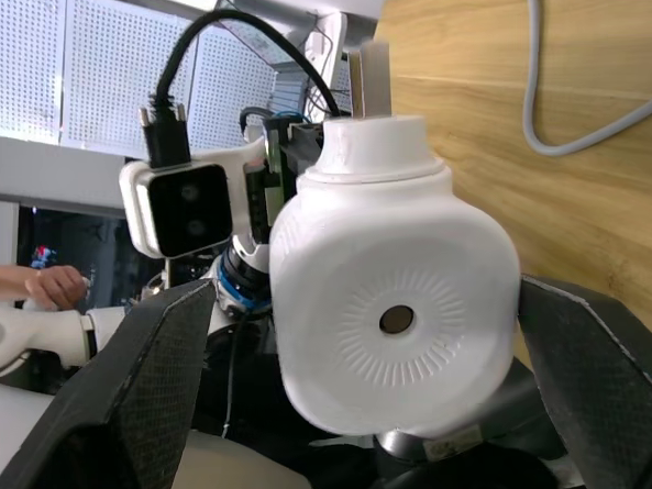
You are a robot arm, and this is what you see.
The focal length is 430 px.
Along the viewing direction, how far away is the spot at pixel (150, 479)? Use millimetres. No need to be exact. Reply in plain English.
It's roughly 68 millimeters from the lens.
Looking at this photo, what's the depth of the spot at pixel (625, 181)? Use millimetres. No need to be exact. Reply in plain English.
About 258 millimeters from the camera.
The spot at pixel (396, 374): more than 44 millimeters from the lens or not? (Y/N)
Y
Could you check which is nearer to the camera, the spot at pixel (429, 485) or the spot at pixel (309, 333)? Reply in plain English.
The spot at pixel (309, 333), by the look of it.
